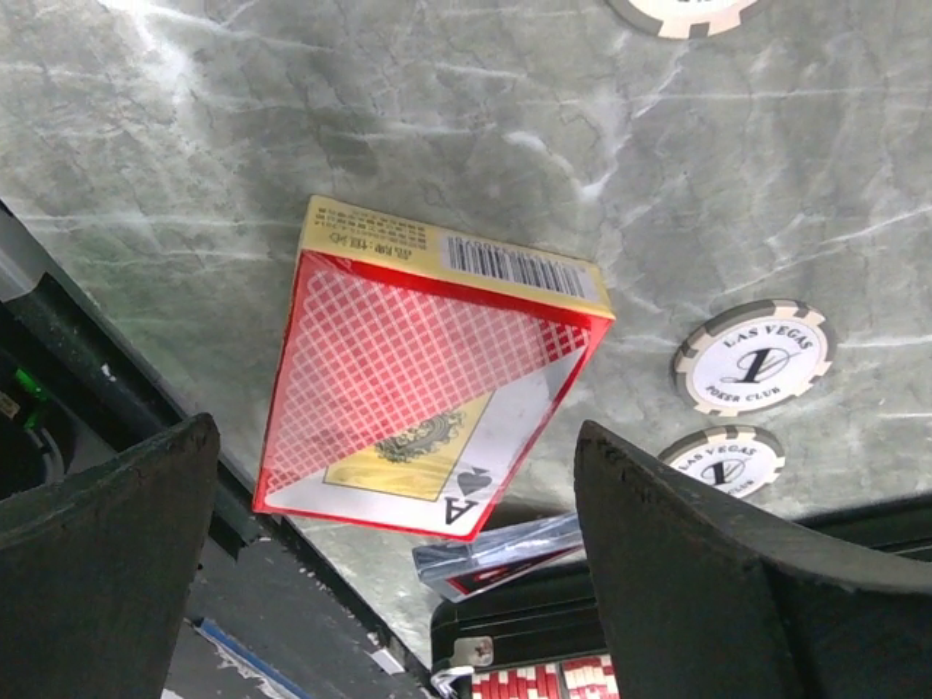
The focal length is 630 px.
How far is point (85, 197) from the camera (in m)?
0.132
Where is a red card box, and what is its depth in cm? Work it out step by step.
Location: (424, 373)
Edges: (281, 352), (560, 402)
Span in the image = sqrt((560 - 281)**2 + (402 - 352)**2) = 283 px
Physical span ~ 6.5 cm
Distance = focal length * physical span / span in the image = 630 * 6.5 / 283 = 14.5 cm
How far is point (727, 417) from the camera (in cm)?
18.3
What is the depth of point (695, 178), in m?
0.130
